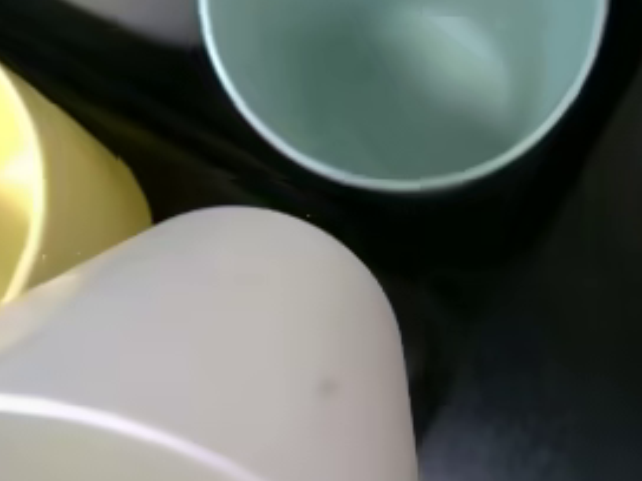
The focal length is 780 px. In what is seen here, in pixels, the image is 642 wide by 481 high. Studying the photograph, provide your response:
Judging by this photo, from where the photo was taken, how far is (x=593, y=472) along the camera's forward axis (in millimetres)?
209

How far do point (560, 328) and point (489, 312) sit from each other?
21 millimetres

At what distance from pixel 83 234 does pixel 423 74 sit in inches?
3.64

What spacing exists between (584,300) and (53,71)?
0.529 feet

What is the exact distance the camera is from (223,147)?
21.9cm

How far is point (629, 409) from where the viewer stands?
20.8 centimetres

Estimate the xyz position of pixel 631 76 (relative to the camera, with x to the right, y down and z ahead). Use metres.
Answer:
(0.088, -0.047, 0.214)

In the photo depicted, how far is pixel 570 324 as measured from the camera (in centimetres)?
21.2

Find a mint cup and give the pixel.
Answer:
(400,20)

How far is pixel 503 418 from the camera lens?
0.214 meters

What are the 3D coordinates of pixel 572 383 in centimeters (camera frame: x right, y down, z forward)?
(7.2, 4.1, 21.1)

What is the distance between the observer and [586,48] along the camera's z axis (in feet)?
0.441

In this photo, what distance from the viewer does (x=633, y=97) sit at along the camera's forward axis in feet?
0.701

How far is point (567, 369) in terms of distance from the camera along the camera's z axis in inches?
8.33

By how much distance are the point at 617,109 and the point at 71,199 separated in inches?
5.74

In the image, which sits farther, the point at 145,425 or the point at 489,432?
the point at 489,432
